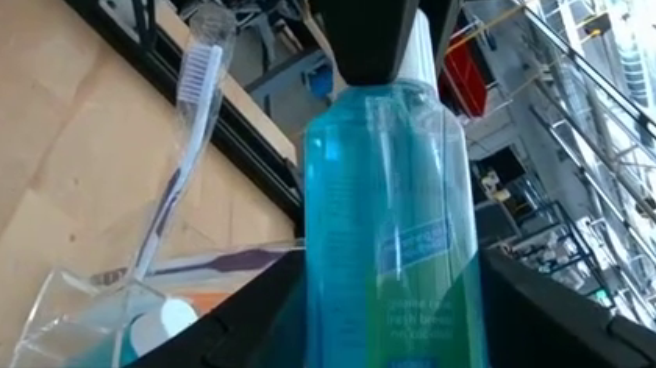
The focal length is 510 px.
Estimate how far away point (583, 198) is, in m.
4.808
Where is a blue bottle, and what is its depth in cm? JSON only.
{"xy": [397, 367], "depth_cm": 8.8}
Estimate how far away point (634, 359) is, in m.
0.061
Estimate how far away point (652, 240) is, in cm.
475.2
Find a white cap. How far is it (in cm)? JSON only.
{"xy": [158, 326], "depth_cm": 21.5}
